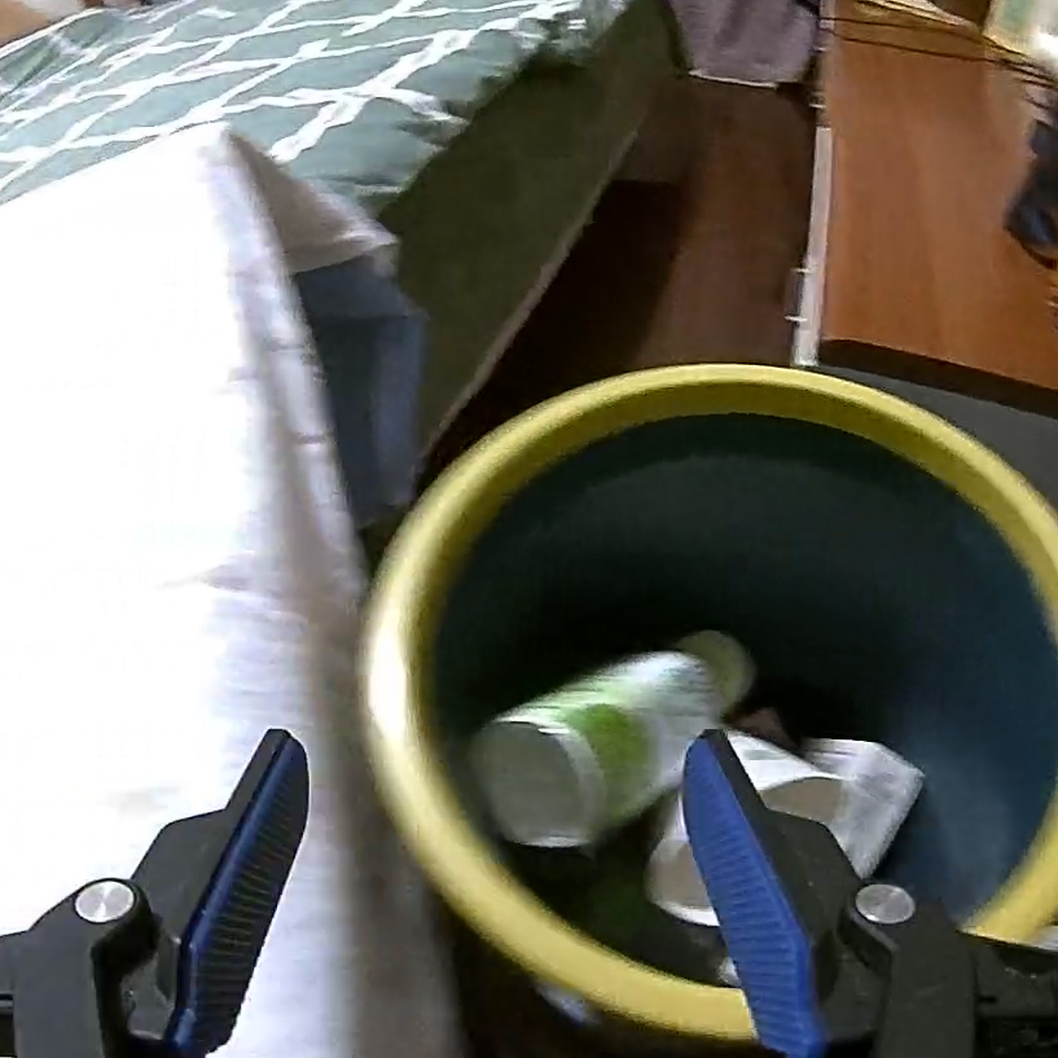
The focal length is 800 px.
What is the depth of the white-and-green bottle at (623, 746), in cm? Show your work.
Real span ~ 5.5 cm
Edges: (588, 674), (652, 806)
Span in pixels = sqrt((652 - 588)**2 + (806 - 674)**2) = 147 px
Depth = focal length * real span / span in pixels = 800 * 5.5 / 147 = 29.9 cm
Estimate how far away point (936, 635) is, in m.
0.28
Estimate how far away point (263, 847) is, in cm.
9.4
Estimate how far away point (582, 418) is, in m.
0.28
